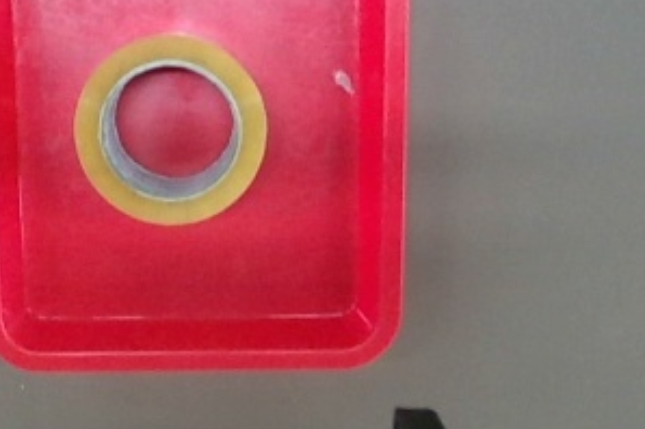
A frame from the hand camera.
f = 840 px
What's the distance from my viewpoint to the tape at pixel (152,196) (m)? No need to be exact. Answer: Roughly 0.49 metres.
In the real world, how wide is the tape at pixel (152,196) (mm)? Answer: Roughly 111 millimetres.
